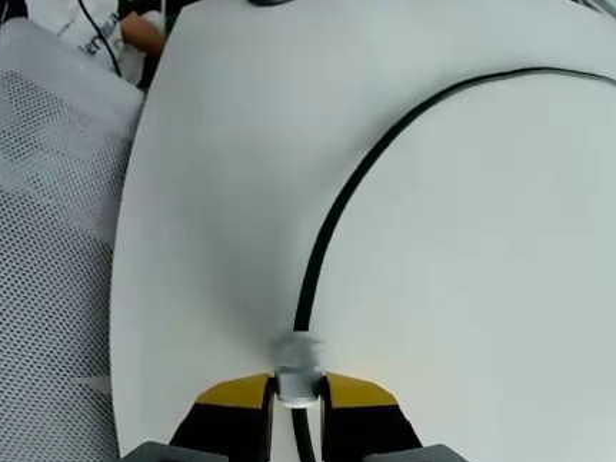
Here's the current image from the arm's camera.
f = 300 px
Distance of pixel (382, 251) from the lens?
Answer:
It's 14.3 centimetres away.
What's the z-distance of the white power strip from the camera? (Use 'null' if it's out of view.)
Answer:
null
Locate the gland with one point. (Use 'null' if it's out of view.)
Answer:
(299, 362)
